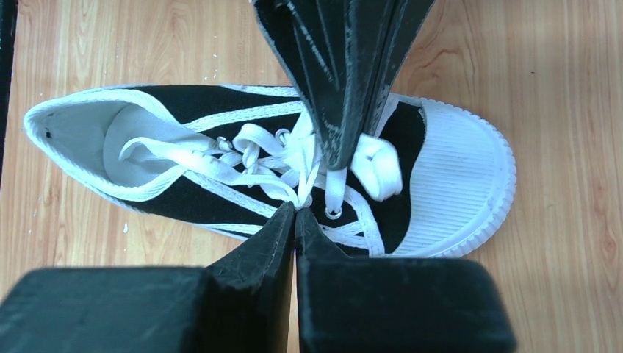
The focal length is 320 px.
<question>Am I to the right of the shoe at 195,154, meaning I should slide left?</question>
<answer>Yes</answer>
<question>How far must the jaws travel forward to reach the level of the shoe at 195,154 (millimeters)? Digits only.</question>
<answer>19</answer>
